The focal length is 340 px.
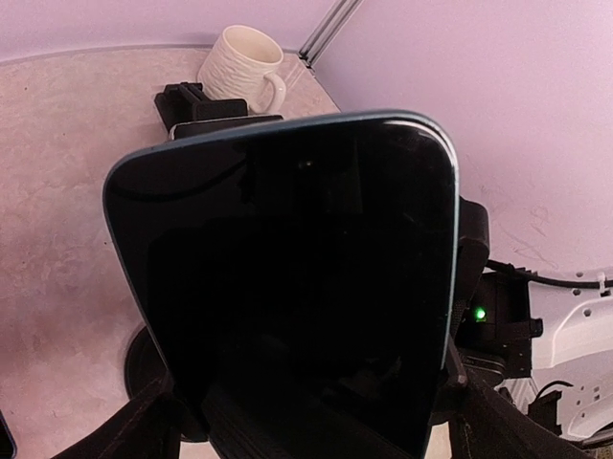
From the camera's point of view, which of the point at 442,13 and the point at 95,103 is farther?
the point at 442,13

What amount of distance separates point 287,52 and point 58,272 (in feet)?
2.003

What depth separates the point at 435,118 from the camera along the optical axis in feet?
1.789

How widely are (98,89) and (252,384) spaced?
0.408 metres

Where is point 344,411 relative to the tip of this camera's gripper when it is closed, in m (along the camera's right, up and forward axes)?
(0.008, 0.003, -0.014)

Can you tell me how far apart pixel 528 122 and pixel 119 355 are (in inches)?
23.53

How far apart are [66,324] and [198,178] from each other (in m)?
0.249

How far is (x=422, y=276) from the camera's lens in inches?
2.55

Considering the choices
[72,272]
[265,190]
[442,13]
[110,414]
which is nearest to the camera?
[265,190]

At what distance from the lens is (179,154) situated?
0.059 metres

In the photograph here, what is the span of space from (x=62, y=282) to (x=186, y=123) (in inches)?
7.29

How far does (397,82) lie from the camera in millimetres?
573

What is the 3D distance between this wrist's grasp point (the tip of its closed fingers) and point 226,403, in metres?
0.026

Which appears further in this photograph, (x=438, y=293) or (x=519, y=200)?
(x=519, y=200)

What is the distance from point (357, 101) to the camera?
0.647 metres

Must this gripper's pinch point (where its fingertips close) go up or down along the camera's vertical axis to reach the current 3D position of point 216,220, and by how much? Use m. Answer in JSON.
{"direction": "up", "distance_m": 0.053}

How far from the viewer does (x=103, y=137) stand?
0.312 metres

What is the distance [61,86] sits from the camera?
1.002 ft

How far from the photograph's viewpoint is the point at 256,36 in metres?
0.416

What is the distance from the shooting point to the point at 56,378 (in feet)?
0.634

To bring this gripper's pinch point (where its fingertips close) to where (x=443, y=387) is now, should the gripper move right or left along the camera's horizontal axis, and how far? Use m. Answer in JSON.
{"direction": "right", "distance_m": 0.034}

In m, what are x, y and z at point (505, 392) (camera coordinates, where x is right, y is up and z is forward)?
(0.328, -0.270, 0.451)

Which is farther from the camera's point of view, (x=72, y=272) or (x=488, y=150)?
(x=488, y=150)

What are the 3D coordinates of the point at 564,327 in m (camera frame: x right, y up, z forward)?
(0.169, -0.064, 0.171)

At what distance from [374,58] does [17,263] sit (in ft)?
2.102

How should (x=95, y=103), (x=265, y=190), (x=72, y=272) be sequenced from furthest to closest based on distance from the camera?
(x=95, y=103)
(x=72, y=272)
(x=265, y=190)

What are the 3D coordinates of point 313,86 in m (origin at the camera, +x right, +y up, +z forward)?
(0.011, 0.264, 0.585)
